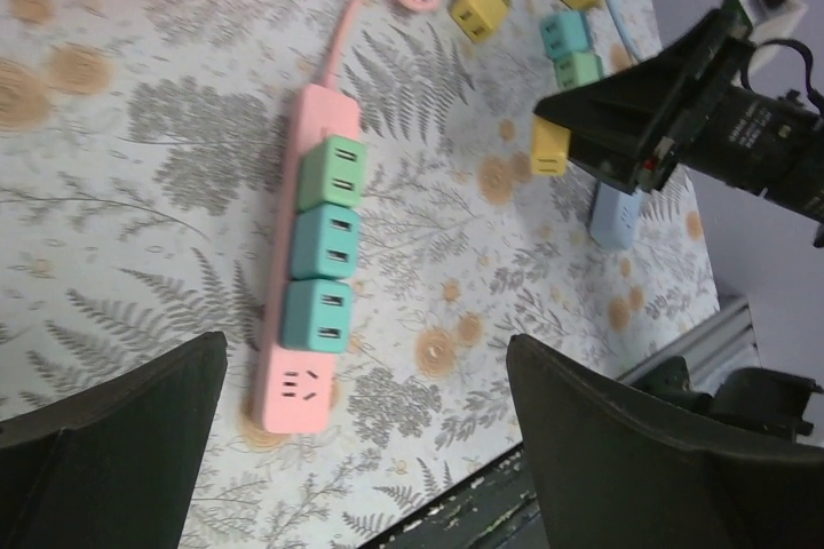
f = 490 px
A horizontal line sweeps up the photo from the bottom edge. Which of the yellow plug at 552,136 or the pink power strip does it touch first?
the pink power strip
If I nudge the light blue plug at 616,212 closer to the pink power strip, which way does it travel in the photo, right or left?
left
If the pink power strip started tipping sideways toward the light blue plug at 616,212, which side of the pink power strip, right or left as the camera sees it, would need a brace?
right
Suppose the photo fades out column by column, beginning on the right. Is the yellow plug at 552,136 gone before the middle of the picture?
yes
